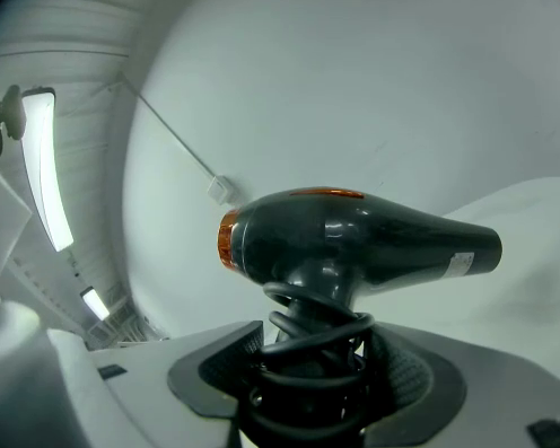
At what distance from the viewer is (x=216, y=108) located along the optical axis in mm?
564

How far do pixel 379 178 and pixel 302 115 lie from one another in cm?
29.8

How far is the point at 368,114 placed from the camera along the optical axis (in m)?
0.390

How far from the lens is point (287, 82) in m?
0.443

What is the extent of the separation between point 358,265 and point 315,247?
29 mm

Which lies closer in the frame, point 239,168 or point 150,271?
point 239,168

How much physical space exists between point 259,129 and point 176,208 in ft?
2.004

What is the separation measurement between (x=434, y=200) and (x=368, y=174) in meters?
0.219

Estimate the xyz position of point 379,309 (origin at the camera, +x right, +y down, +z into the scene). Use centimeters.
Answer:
(21.9, 19.1, 30.9)

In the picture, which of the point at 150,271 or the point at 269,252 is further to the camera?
the point at 150,271

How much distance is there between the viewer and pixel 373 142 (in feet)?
1.355

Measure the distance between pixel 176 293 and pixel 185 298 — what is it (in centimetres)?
12.2

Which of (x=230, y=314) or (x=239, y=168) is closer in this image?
(x=239, y=168)

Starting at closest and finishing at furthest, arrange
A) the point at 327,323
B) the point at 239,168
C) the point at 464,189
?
the point at 327,323
the point at 464,189
the point at 239,168

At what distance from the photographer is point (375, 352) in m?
0.074

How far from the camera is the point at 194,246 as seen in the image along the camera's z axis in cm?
91.7

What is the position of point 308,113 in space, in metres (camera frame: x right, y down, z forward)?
(0.075, -0.328, 0.456)

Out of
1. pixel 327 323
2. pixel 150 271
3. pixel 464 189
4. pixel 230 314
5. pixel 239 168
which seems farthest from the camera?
pixel 150 271

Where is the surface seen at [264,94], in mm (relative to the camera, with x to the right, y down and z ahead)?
(-60, -411, 482)

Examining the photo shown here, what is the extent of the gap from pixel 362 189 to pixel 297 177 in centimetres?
21.0

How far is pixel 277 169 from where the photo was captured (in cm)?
56.4

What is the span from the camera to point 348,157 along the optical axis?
1.503ft

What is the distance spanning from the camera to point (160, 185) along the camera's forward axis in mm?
846
